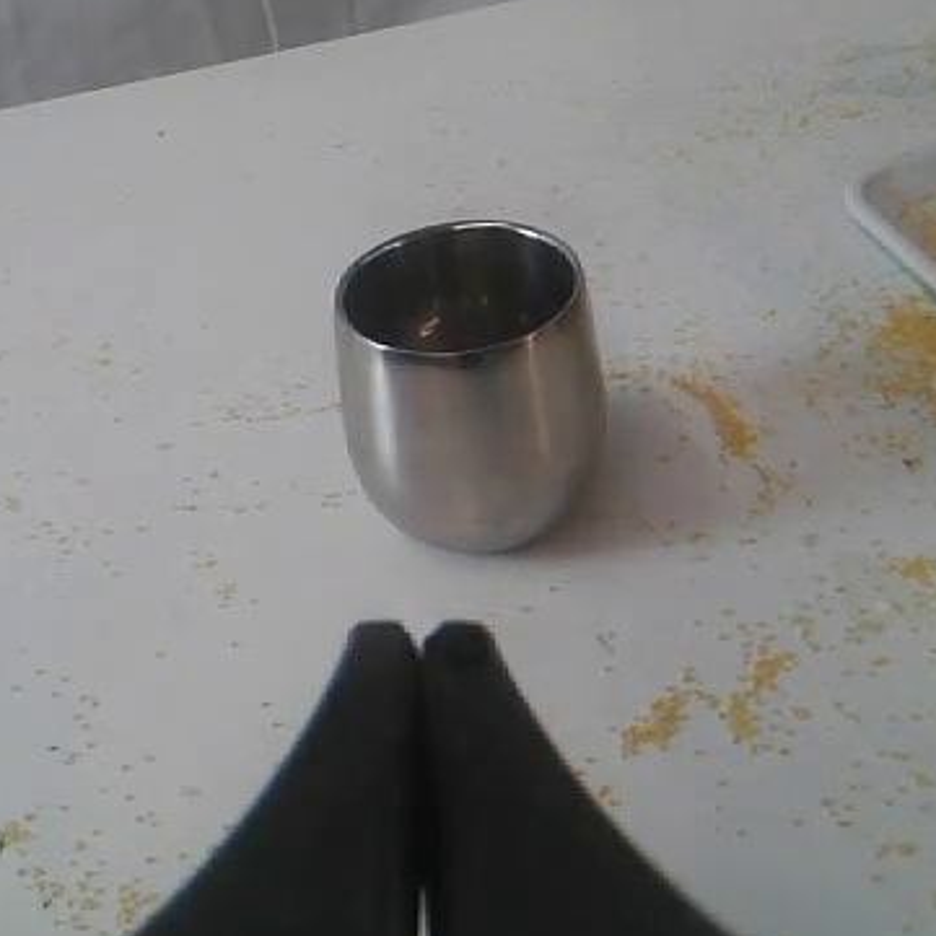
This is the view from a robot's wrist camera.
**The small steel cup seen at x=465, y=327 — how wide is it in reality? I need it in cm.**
Approximately 6.8 cm

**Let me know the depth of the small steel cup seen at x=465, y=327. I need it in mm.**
Approximately 367 mm

